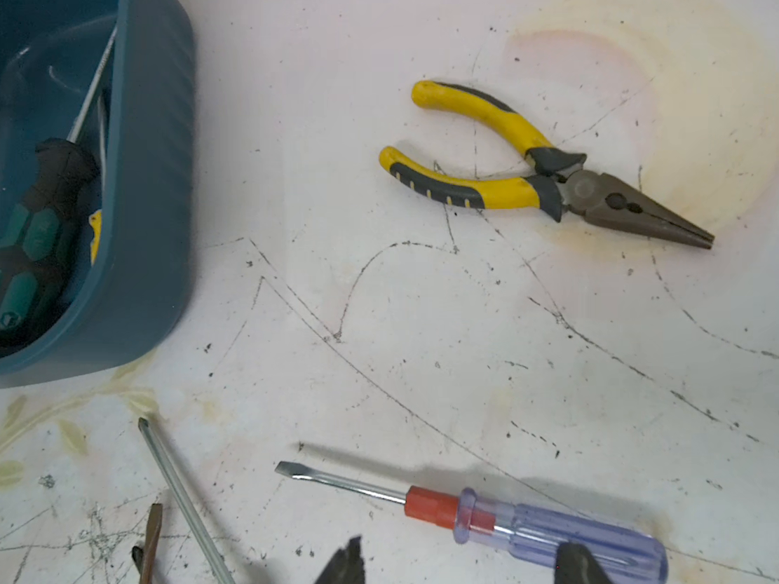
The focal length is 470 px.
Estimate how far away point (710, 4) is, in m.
0.246
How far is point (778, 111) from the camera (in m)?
0.226
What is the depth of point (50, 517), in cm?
24.0
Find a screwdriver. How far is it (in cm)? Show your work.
Pixel: (524, 530)
Edges: (277, 466), (667, 568)
Span in the image = sqrt((667 - 277)^2 + (568 - 466)^2) = 403 px
Physical span: about 16.4 cm
Distance = focal length * physical span / span in the image = 470 * 16.4 / 403 = 19.1 cm
